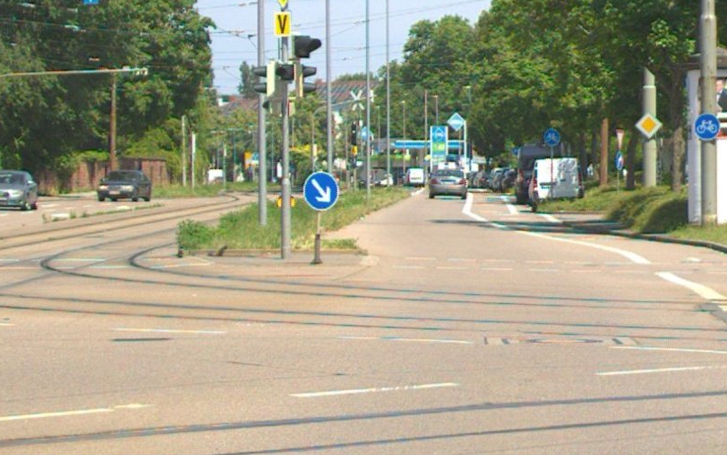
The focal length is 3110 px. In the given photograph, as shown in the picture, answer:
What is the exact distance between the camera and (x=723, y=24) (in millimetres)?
75976

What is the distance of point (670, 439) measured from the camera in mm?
17257

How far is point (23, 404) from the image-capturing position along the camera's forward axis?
65.1 ft

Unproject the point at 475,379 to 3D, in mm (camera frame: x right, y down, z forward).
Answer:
(785, 1049, 21760)

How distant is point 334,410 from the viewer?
19424 millimetres

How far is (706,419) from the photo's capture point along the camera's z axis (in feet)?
61.5

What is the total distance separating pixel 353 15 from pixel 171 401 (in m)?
31.4

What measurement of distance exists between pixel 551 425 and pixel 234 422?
6.19ft

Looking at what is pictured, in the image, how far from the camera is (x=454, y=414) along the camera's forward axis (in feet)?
63.2

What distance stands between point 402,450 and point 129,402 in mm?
3522

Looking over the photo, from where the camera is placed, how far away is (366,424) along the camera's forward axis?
18.7 metres

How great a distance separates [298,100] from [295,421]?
32.9 meters

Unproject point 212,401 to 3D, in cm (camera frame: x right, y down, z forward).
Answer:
(-96, 109, 1985)

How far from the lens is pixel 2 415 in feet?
62.5

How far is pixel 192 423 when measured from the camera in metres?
18.6

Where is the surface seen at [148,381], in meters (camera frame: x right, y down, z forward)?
(-1.47, 1.04, 21.41)
